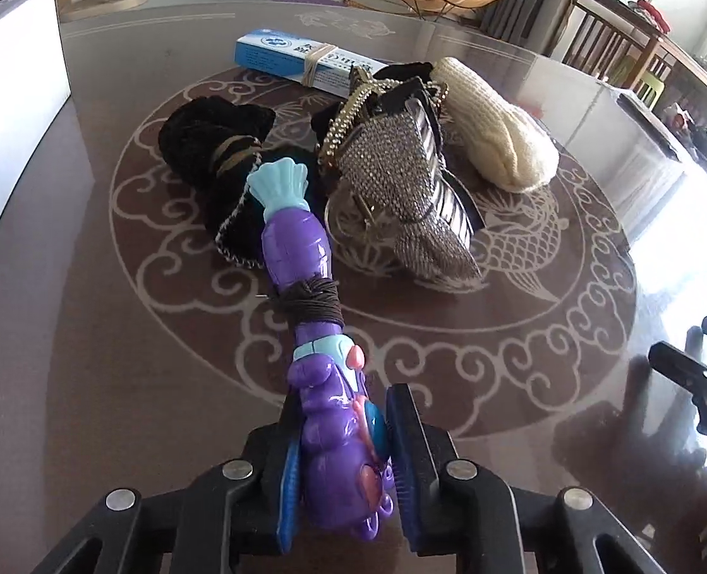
<question>What's the range from the camera to pixel (111, 91) (cm)?</question>
<answer>23.1</answer>
<question>Is pixel (150, 35) more remote from the camera than pixel (199, 163)? (yes/no)</question>
<answer>Yes</answer>
<question>Tell me the distance from the camera to pixel (471, 29). Answer in cm.</question>
<answer>215.2</answer>
<question>Give me the depth of pixel (407, 101). Answer in cm.</question>
<answer>14.2</answer>
<question>What's the distance to pixel (36, 125) from the camera position (cm)?</question>
<answer>18.1</answer>
<question>what is distance of pixel (235, 322) to the camera
Answer in cm.</question>
<answer>15.2</answer>
